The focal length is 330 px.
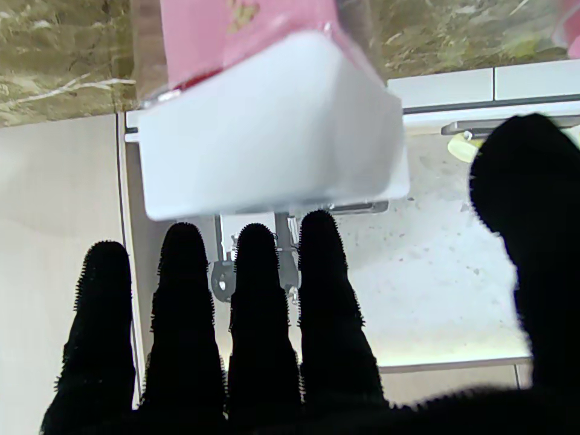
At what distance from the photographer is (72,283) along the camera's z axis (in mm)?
429

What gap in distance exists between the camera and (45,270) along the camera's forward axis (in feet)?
1.409

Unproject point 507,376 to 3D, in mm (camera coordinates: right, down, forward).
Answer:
(278, 205, 445)

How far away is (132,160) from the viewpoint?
43.9 cm

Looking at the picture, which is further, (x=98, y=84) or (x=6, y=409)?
(x=6, y=409)

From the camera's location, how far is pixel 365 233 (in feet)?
1.534

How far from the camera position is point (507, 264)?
0.465 m

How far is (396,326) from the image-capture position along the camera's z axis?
0.458m

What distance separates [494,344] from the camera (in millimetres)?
452

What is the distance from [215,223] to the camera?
449 millimetres

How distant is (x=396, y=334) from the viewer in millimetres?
457

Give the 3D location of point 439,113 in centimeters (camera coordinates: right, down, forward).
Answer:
(19.9, -13.9, 45.6)

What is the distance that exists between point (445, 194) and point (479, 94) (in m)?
0.133

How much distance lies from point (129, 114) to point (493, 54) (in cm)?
40.6

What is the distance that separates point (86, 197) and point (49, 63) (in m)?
0.233

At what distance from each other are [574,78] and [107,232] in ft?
2.087

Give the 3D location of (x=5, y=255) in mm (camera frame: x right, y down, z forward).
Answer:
(-396, 53, 427)

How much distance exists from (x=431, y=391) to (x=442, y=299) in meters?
0.120

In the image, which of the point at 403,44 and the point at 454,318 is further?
the point at 454,318

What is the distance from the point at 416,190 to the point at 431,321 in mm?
178
